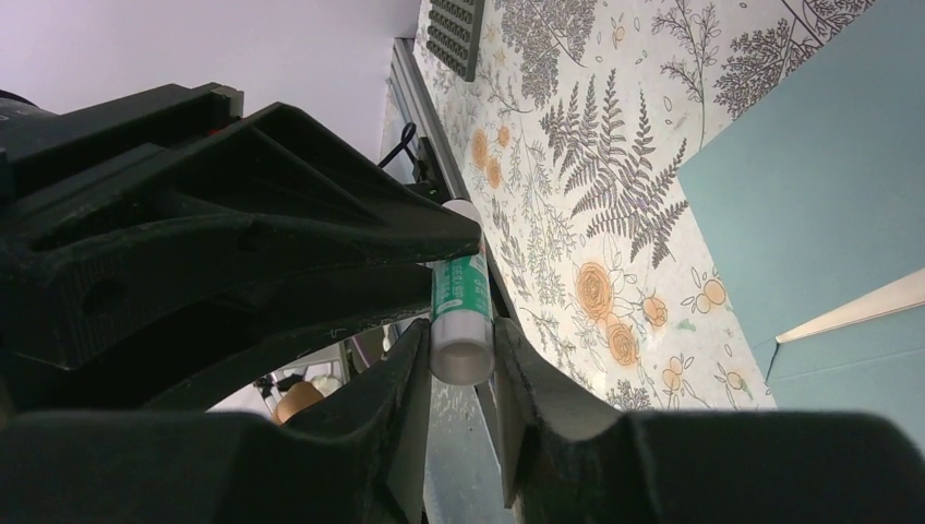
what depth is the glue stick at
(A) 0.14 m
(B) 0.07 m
(A)
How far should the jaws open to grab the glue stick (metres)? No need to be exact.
0.02 m
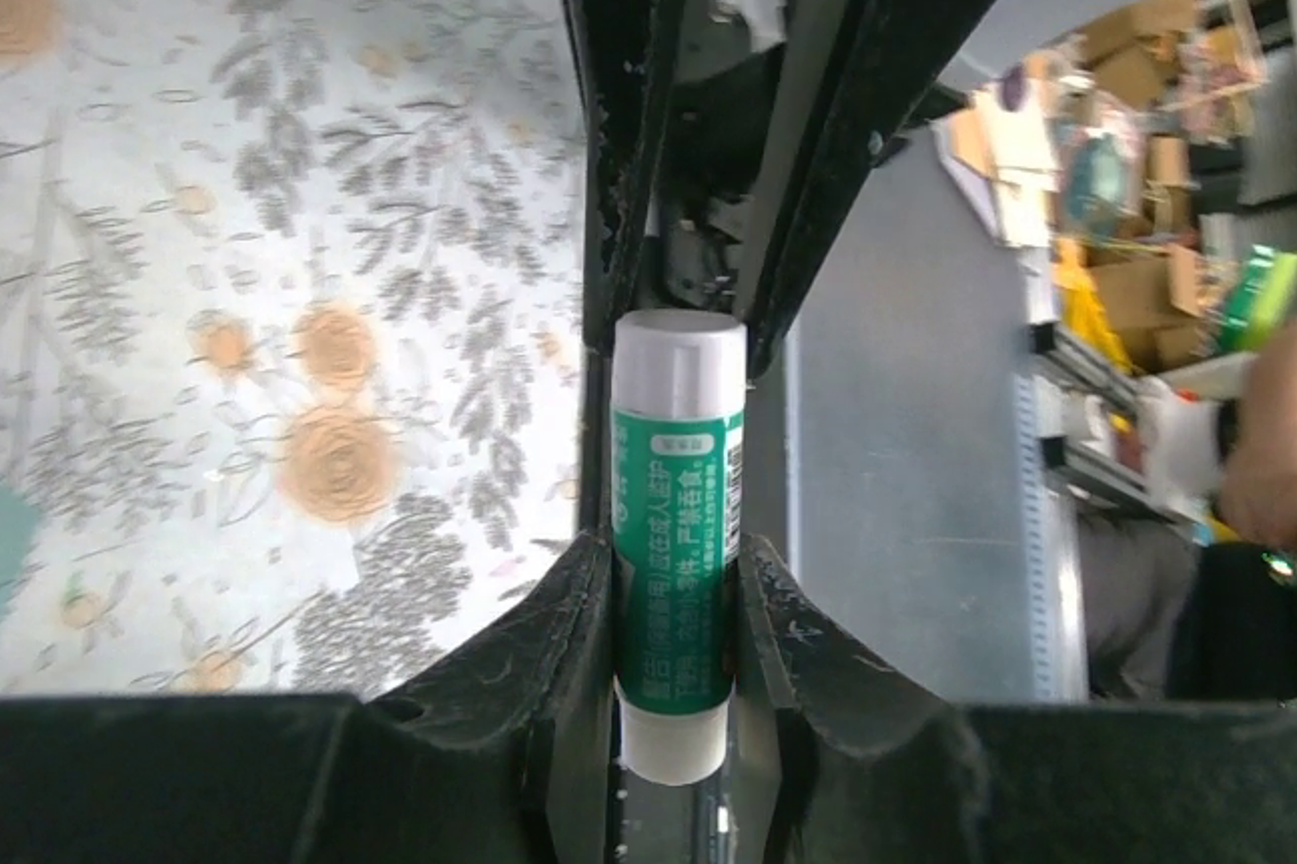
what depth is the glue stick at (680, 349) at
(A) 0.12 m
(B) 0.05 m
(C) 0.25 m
(A)
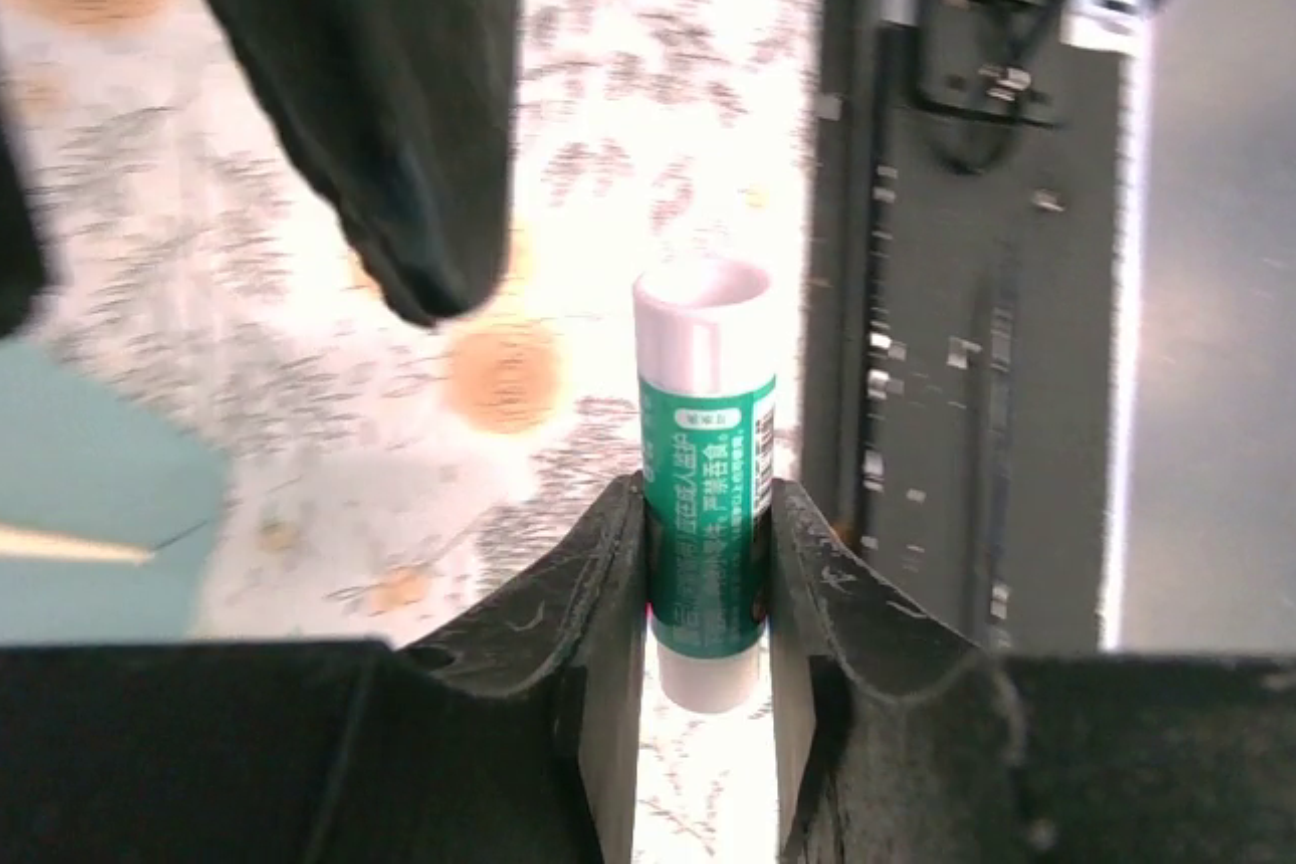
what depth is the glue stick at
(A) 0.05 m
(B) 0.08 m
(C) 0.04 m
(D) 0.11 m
(D)
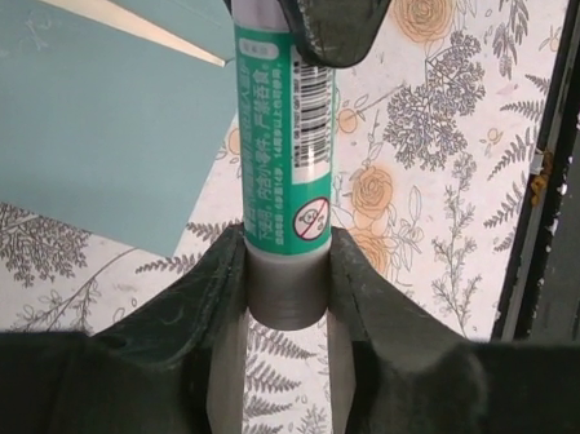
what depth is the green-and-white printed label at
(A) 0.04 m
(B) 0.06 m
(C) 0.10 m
(C)
